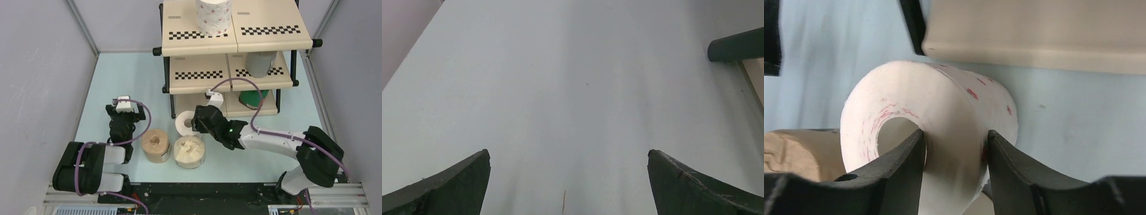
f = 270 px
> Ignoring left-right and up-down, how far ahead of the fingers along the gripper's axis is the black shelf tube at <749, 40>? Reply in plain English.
16.3 cm more.
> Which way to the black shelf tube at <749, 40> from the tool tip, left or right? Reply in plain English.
My answer: right.
